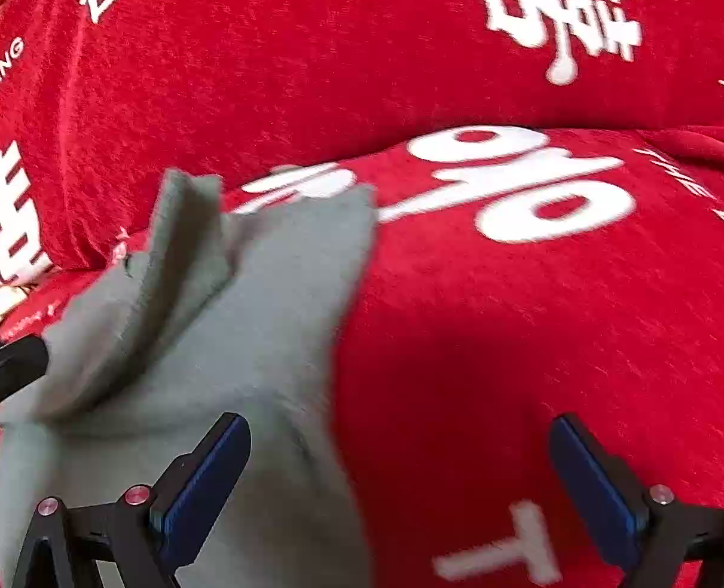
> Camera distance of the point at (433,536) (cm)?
Around 10.8 cm.
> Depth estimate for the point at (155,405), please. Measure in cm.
The depth is 17.5 cm.
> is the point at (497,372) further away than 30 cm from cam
No.
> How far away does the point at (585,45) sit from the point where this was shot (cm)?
Close to 24.3 cm.
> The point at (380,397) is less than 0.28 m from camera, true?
Yes.
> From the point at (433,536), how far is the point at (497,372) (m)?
Looks like 0.073 m.
